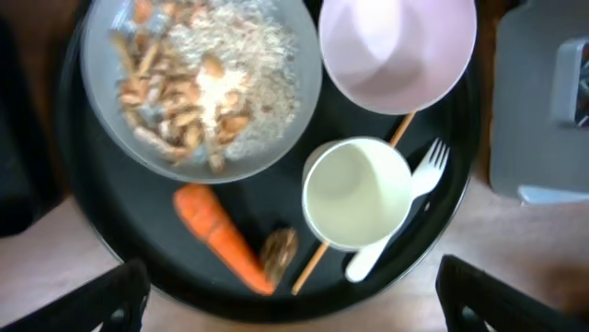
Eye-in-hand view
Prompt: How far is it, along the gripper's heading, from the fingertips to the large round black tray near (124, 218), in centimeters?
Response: ~15.2 cm

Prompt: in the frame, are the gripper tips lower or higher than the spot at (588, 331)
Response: higher

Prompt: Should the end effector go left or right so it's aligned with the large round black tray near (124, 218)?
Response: left

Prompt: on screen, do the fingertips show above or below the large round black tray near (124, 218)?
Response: below

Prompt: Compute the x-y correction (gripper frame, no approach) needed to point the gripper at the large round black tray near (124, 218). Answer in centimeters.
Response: left 15.5 cm, down 9.0 cm

